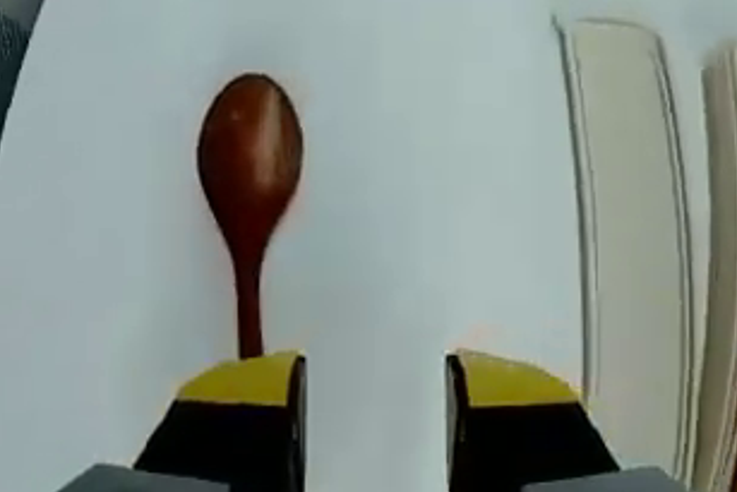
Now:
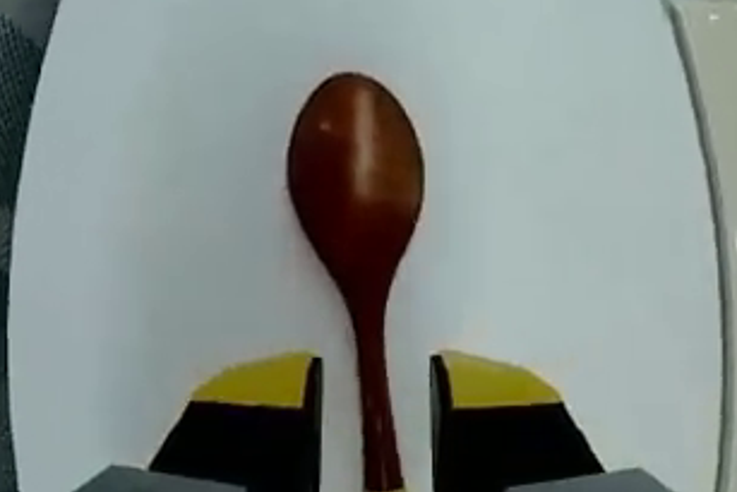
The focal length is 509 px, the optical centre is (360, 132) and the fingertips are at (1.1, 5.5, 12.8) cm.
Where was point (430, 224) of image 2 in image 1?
[305, 205]
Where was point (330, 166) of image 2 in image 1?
[230, 153]
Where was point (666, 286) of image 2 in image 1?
[524, 284]
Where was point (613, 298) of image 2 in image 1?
[468, 288]
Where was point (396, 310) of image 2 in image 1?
[270, 273]
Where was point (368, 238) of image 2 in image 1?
[256, 215]
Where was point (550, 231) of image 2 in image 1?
[412, 221]
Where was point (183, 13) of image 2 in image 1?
[138, 19]
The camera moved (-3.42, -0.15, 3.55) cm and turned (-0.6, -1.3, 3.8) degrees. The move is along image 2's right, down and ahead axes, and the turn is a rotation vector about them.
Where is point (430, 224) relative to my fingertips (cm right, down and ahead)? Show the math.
In image 1: (305, 205)
Lens distortion: small
With the camera's turn undone = (305, 205) rotated by (0.6, 1.3, -3.8) degrees = (321, 203)
Disparity in x = 321 - 430 = -109 px
Pixels from centre = 321 - 360 = -39 px
Depth = (focal length · move right - pixels from centre · move ahead) / disparity = (509 · (-3.42) - (-39) · 3.55) / (-109) = (-1740.78 - (-138.45)) / (-109) = -1602.33 / (-109) = 14.7 cm
Right of the camera = (x - centre x) · depth / focal length = (430 - 360) · 14.7 / 509 = 2.0 cm
Down from the camera = (y - centre y) · depth / focal length = (224 - 132) · 14.7 / 509 = 2.7 cm
From the fingertips = (right, down, depth) - fingertips = (2.0, 2.7, 14.7) - (1.1, 5.5, 12.8) = (0.9, -2.8, 1.9) cm
Would the fingertips close on that exact spot? no
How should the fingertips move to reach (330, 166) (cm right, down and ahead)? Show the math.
In image 1: (230, 153)
Lens distortion: small
With the camera's turn undone = (230, 153) rotated by (0.6, 1.3, -3.8) degrees = (244, 156)
Disparity in x = 244 - 330 = -86 px
Pixels from centre = 244 - 360 = -116 px
Depth = (focal length · move right - pixels from centre · move ahead) / disparity = (509 · (-3.42) - (-116) · 3.55) / (-86) = (-1740.78 - (-411.8)) / (-86) = -1328.98 / (-86) = 15.5 cm
Right of the camera = (x - centre x) · depth / focal length = (330 - 360) · 15.5 / 509 = -0.9 cm
Down from the camera = (y - centre y) · depth / focal length = (166 - 132) · 15.5 / 509 = 1.0 cm
From the fingertips = (right, down, depth) - fingertips = (-0.9, 1.0, 15.5) - (1.1, 5.5, 12.8) = (-2.0, -4.5, 2.7) cm
Would the fingertips close on that exact spot? no
